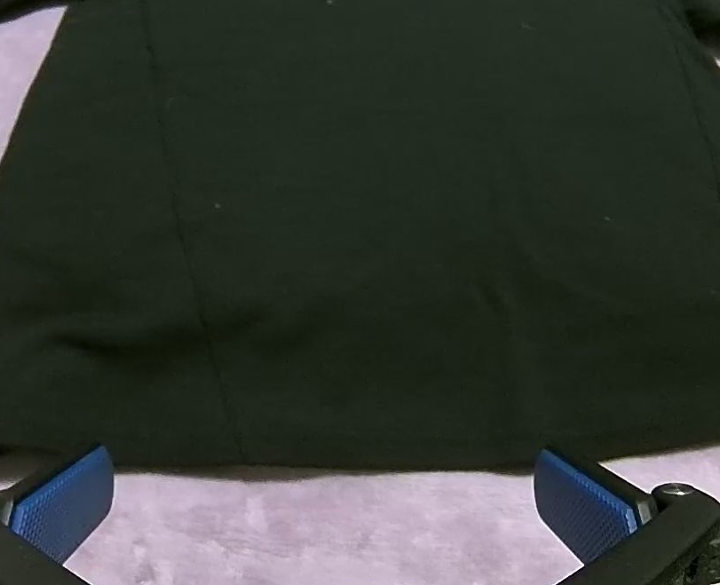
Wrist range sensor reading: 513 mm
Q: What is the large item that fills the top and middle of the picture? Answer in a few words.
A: A dark garment, likely a shirt
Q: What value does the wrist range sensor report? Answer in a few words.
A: 513 mm
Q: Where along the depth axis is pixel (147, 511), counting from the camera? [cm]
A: 22.4
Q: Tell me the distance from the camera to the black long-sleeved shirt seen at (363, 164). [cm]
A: 30.9
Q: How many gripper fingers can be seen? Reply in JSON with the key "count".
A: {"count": 2}
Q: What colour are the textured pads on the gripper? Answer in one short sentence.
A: The gripper pads are blue.
